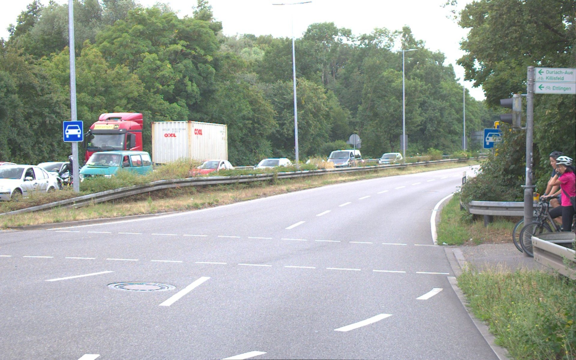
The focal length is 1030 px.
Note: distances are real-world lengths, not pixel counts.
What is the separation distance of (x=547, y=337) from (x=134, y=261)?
9.15m

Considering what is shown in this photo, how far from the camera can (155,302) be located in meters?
11.5

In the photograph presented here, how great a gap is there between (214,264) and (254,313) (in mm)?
5072

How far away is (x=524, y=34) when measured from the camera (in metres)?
22.8

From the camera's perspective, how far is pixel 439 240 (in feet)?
75.3

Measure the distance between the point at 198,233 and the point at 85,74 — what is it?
53307 mm

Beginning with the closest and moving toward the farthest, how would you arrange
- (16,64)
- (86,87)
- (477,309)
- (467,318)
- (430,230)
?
(467,318), (477,309), (430,230), (16,64), (86,87)

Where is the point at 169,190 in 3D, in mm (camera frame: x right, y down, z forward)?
(-4131, 500, 36537)

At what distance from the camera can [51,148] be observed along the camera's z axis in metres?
64.4

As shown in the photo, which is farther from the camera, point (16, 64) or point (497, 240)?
point (16, 64)

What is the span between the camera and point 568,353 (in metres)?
7.84

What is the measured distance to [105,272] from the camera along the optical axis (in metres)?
14.4

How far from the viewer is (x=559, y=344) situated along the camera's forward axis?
797cm

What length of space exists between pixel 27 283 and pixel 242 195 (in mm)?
25041

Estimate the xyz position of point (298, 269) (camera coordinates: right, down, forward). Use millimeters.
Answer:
(198, 1422, 15788)

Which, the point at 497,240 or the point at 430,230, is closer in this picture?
the point at 497,240

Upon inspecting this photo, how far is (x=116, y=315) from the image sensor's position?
34.7ft

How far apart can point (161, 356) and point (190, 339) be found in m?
0.71

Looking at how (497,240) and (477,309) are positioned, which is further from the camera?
(497,240)

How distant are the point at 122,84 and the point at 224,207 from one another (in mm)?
45605

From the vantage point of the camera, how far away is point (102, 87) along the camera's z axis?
244ft

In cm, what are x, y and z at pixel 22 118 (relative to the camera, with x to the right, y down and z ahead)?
(-1613, -353, 6301)

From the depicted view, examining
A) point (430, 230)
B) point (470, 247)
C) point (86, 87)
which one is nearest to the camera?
point (470, 247)
